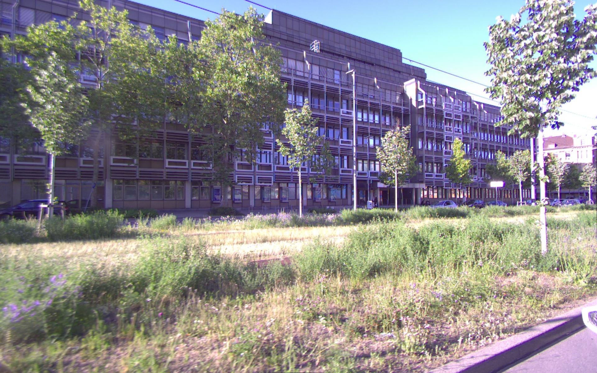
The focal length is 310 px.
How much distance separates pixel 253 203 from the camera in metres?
37.9

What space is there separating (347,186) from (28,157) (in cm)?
3674

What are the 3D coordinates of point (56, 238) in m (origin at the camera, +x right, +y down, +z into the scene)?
(-7.26, 1.41, 9.07)

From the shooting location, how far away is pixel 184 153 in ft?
113

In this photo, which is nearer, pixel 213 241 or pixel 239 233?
pixel 213 241

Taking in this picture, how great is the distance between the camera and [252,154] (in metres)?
30.4

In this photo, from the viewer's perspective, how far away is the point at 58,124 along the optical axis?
10516mm

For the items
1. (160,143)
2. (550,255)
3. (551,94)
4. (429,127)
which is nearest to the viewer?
(550,255)

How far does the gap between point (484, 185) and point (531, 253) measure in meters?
68.3

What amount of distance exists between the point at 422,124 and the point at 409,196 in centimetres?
1209

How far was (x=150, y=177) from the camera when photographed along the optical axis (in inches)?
1276

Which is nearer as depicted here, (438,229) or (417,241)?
(417,241)

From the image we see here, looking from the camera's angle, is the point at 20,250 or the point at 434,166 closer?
the point at 20,250

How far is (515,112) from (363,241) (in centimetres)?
415

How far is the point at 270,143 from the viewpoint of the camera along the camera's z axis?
38032 mm

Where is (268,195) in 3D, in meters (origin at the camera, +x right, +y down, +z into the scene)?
(-4.05, 0.85, 38.92)

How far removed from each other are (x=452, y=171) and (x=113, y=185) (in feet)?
148

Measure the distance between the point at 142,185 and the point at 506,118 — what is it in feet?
109

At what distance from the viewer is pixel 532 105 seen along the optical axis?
21.8 feet

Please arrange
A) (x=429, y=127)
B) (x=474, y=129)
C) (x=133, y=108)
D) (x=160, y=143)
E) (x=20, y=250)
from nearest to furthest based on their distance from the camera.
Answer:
1. (x=20, y=250)
2. (x=133, y=108)
3. (x=160, y=143)
4. (x=429, y=127)
5. (x=474, y=129)

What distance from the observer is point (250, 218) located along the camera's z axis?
15438 mm

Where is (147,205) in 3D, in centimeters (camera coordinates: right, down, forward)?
(-1612, 168, 3214)

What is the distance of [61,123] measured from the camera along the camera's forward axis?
11.0 metres
